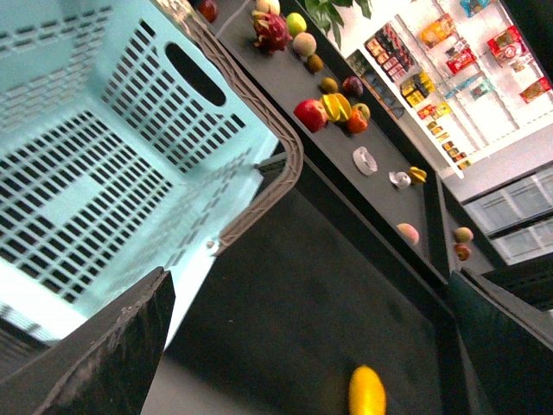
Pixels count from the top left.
[request] At what distance from the camera does the basket @ 95,164 appear?
[reply] 0.484 metres
[request] The mango @ 366,392 — depth?
[reply] 0.619 metres
[request] The surface at 489,316 and the surface at 25,58: which of them is farther from the lens?
[reply] The surface at 25,58
[request] How far off is the surface at 498,391 from whoever took this picture?
[reply] 0.082 metres
[request] Give me the depth of the surface at 119,277.
[reply] 0.423 metres
[request] Check which of the surface at 159,127 and the surface at 76,246 is farther from the camera.
[reply] The surface at 159,127
